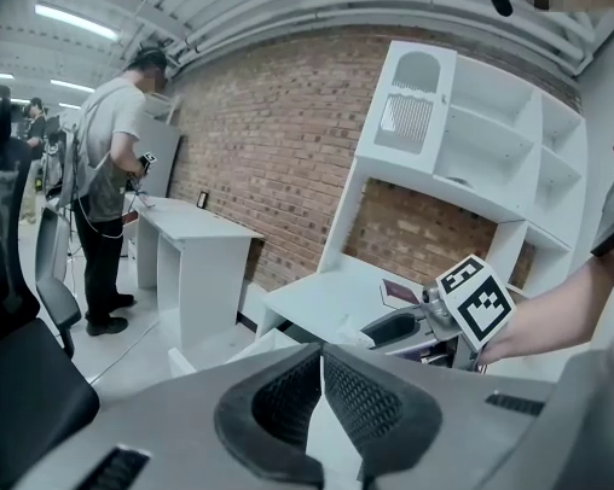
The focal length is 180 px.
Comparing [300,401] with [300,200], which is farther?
[300,200]

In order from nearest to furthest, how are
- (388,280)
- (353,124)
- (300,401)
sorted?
(300,401) → (388,280) → (353,124)

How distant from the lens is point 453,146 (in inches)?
26.47

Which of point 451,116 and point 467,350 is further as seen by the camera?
point 451,116

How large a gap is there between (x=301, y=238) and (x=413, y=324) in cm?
97.5

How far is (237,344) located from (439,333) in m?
1.341

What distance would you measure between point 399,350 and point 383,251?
0.830 metres

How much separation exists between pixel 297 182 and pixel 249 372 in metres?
1.170

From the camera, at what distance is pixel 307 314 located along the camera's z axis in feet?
1.464

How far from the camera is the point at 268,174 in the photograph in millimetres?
1246

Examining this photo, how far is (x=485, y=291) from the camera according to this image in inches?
5.07

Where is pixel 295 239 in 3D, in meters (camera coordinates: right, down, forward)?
(-0.074, -0.035, 1.174)

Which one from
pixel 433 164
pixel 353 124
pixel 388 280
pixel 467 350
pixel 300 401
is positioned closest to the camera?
pixel 300 401

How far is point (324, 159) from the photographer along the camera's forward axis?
1.059 meters

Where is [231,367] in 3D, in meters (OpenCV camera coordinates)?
(-0.035, 0.054, 0.070)

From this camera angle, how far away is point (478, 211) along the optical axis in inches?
24.91

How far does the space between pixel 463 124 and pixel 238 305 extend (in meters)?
1.791

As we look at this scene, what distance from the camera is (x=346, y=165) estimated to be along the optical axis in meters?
1.001

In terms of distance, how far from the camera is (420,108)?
0.546 meters

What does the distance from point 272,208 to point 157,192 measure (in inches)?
62.36

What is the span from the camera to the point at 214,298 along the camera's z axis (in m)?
1.058

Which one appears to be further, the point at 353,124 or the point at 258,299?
the point at 258,299

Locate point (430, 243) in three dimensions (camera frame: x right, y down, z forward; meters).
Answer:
(0.632, -0.015, 0.816)
